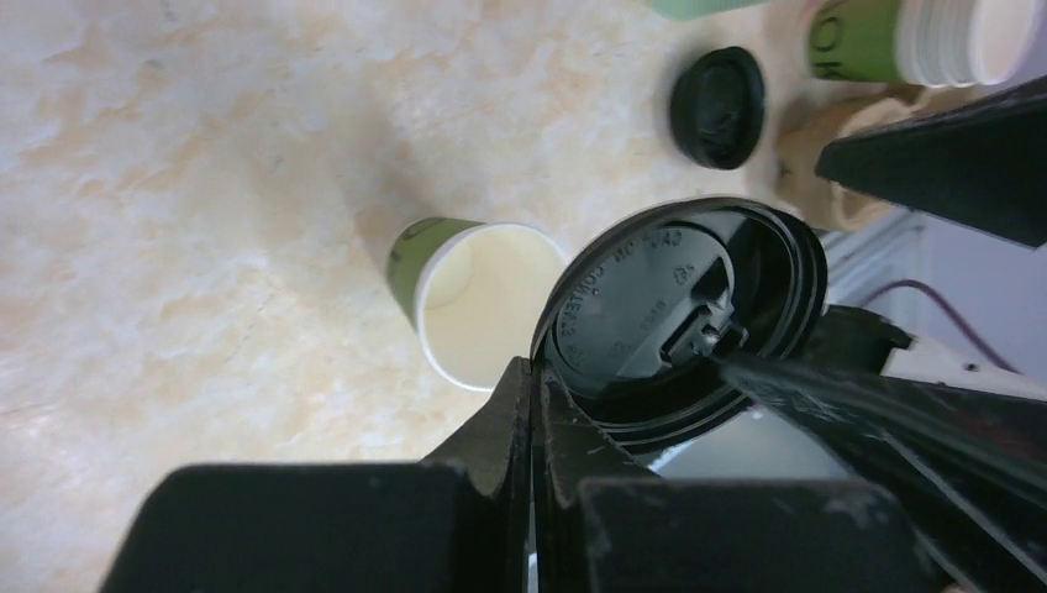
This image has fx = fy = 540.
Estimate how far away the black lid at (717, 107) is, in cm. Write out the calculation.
Real span ≈ 8.8 cm
Endpoints: (717, 51), (717, 168)
Span in the image = 168 - 51 = 117 px
Distance = focal length × real span / span in the image = 540 × 8.8 / 117 = 40.6 cm
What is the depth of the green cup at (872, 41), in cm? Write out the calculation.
Real span ≈ 8.8 cm
Endpoints: (806, 41), (911, 41)
Span in the image = 911 - 806 = 105 px
Distance = focal length × real span / span in the image = 540 × 8.8 / 105 = 45.3 cm
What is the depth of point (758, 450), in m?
0.601
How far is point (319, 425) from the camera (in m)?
0.353
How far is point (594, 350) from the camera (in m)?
0.161
